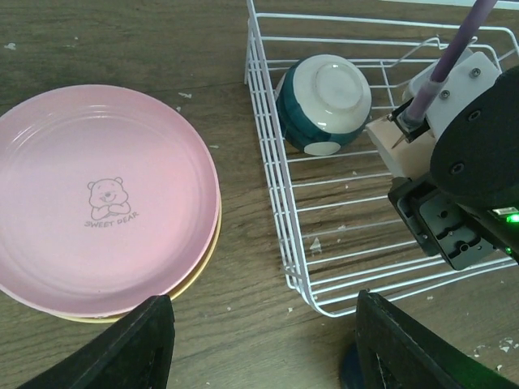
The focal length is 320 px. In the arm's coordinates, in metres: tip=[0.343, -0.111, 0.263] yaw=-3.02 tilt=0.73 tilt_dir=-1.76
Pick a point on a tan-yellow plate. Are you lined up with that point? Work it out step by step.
Tan-yellow plate: pixel (179, 289)
Spot straight below the gripper: (201, 290)
Error right in the image: about -0.022 m
Error up in the image: about 0.003 m
Image right, in the arm's axes = (cos(yaw), sin(yaw)) = (cos(-3.02), sin(-3.02)) = (-0.993, -0.121)
Image up, in the arm's axes = (-sin(yaw), cos(yaw)) = (0.121, -0.993)
Move = error right * image right + error up * image up = -0.022 * (-0.993, -0.121) + 0.003 * (0.121, -0.993) = (0.022, 0.000) m
New position = tip + move = (0.343, -0.111) + (0.022, 0.000) = (0.365, -0.111) m
Distance to move = sqrt(0.022^2 + 0.000^2) = 0.022 m
Lined up (within 0.02 m)? 0.022 >= 0.02, so no
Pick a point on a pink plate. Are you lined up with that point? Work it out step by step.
Pink plate: pixel (110, 194)
Spot straight below the gripper: (201, 290)
Error right in the image: about -0.088 m
Error up in the image: about 0.088 m
Image right, in the arm's axes = (cos(yaw), sin(yaw)) = (cos(-3.02), sin(-3.02)) = (-0.993, -0.121)
Image up, in the arm's axes = (-sin(yaw), cos(yaw)) = (0.121, -0.993)
Move = error right * image right + error up * image up = -0.088 * (-0.993, -0.121) + 0.088 * (0.121, -0.993) = (0.098, -0.077) m
New position = tip + move = (0.343, -0.111) + (0.098, -0.077) = (0.441, -0.188) m
Distance to move = sqrt(0.098^2 + (-0.077)^2) = 0.125 m
Lined up (within 0.02 m)? 0.125 >= 0.02, so no
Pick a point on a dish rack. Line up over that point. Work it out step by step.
Dish rack: pixel (346, 243)
Spot straight below the gripper: (201, 290)
Error right in the image: about 0.174 m
Error up in the image: about 0.052 m
Image right, in the arm's axes = (cos(yaw), sin(yaw)) = (cos(-3.02), sin(-3.02)) = (-0.993, -0.121)
Image up, in the arm's axes = (-sin(yaw), cos(yaw)) = (0.121, -0.993)
Move = error right * image right + error up * image up = 0.174 * (-0.993, -0.121) + 0.052 * (0.121, -0.993) = (-0.166, -0.073) m
New position = tip + move = (0.343, -0.111) + (-0.166, -0.073) = (0.177, -0.184) m
Distance to move = sqrt((-0.166)^2 + (-0.073)^2) = 0.181 m
Lined up already (within 0.02 m)? 0.181 >= 0.02, so no
